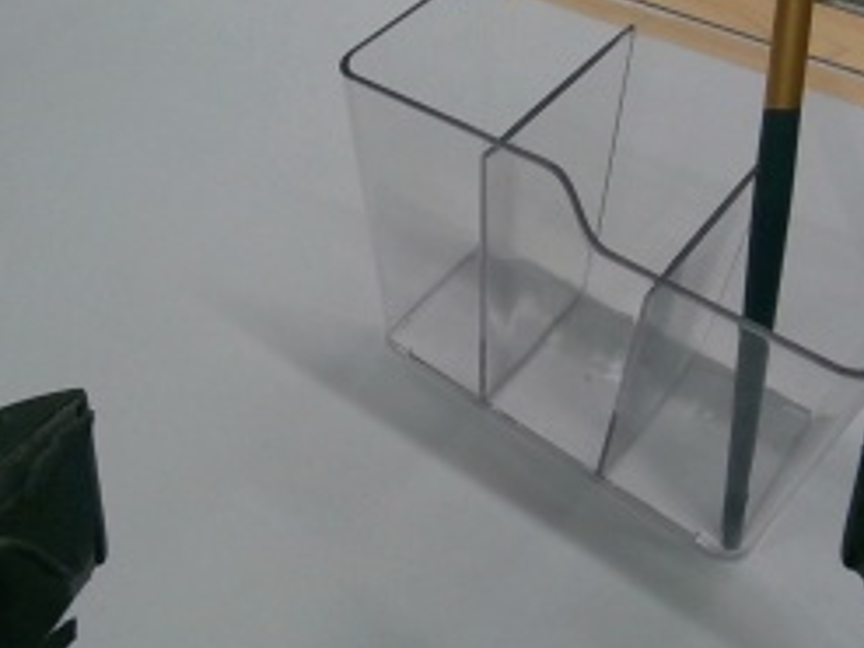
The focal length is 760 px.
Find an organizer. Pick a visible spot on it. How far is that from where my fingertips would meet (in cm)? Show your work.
Where the fingertips would meet: pixel (457, 425), depth ≈ 11.2 cm
Organizer: pixel (554, 103), depth ≈ 17.0 cm
Ahead = object depth - fingertip depth = 17.0 - 11.2 = 5.8 cm
Right of the fingertips ≈ 2.6 cm
Down from the fingertips ≈ -6.9 cm
Straight-line distance = √(ahead² + right² + down²) = √(5.8² + 2.6² + (-6.9)²) = 9.4 cm
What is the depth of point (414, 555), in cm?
21.1
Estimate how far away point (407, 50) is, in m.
0.18
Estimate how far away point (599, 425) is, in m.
0.20
